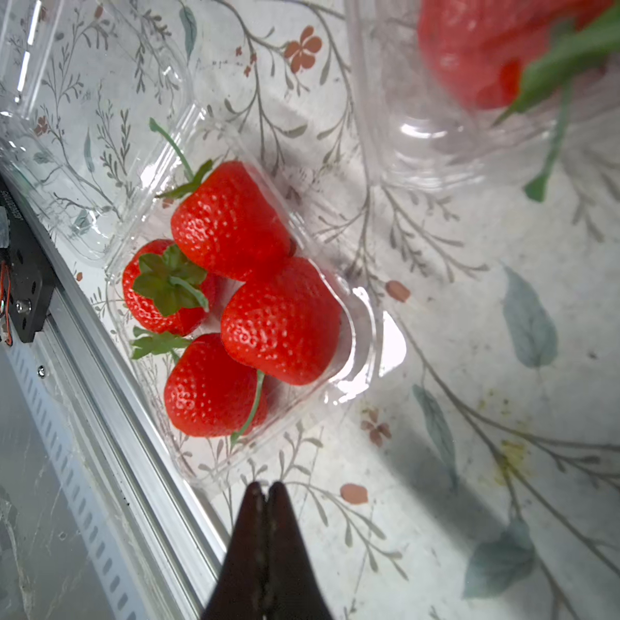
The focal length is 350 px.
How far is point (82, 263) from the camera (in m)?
0.238
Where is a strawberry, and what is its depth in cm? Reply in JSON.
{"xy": [280, 321], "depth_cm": 10.6}
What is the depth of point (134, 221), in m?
0.202
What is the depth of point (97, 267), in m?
0.227
